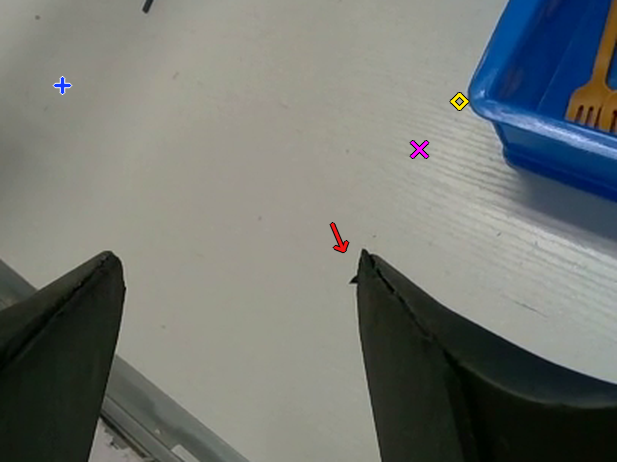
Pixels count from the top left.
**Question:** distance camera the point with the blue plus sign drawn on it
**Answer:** around 50.8 centimetres

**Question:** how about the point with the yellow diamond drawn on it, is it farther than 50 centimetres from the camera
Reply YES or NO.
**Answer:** NO

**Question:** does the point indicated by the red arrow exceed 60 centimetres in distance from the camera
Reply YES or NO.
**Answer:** NO

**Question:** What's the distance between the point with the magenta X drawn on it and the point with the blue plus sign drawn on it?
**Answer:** around 33.0 centimetres

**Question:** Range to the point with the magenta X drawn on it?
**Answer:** around 36.0 centimetres

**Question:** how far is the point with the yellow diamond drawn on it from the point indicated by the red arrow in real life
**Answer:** around 11.2 centimetres

